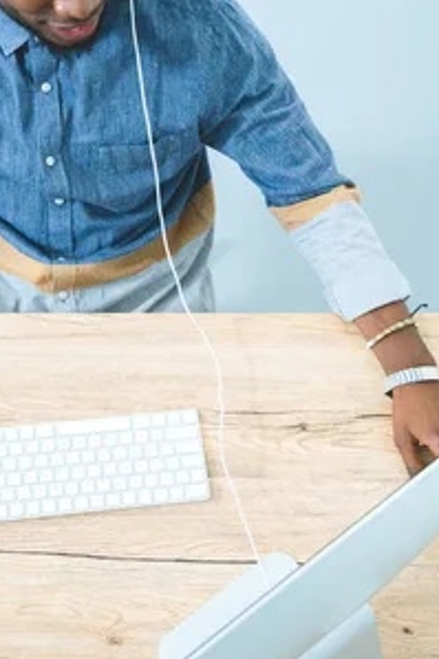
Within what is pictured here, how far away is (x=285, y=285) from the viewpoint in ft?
7.29

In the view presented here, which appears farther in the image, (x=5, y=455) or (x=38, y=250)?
(x=38, y=250)

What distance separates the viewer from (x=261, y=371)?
1261 mm

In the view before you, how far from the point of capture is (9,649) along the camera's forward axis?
109 centimetres

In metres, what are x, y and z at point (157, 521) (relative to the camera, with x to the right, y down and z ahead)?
(-0.06, 0.19, 1.17)

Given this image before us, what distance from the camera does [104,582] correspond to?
1.13m

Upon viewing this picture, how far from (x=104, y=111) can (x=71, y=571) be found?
475mm

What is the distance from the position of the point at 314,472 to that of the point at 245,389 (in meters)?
0.11

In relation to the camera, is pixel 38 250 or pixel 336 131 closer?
pixel 38 250

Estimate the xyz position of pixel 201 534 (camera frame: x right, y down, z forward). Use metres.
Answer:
(-0.02, 0.20, 1.17)

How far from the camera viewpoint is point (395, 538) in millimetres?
757

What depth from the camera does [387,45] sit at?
240 cm

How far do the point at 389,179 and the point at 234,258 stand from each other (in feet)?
1.15

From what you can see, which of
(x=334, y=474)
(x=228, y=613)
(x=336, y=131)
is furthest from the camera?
(x=336, y=131)

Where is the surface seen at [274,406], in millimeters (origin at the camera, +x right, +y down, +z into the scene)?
(57, 80, 1242)

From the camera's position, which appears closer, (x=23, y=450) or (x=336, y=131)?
(x=23, y=450)

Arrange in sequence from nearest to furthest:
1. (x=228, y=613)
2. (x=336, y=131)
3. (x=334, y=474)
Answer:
(x=228, y=613) < (x=334, y=474) < (x=336, y=131)

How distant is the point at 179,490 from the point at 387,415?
24cm

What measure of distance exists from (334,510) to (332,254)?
28cm

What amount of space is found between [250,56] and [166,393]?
366 mm

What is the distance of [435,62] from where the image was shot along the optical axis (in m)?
2.40

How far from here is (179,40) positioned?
120cm

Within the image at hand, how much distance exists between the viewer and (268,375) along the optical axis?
1.26m
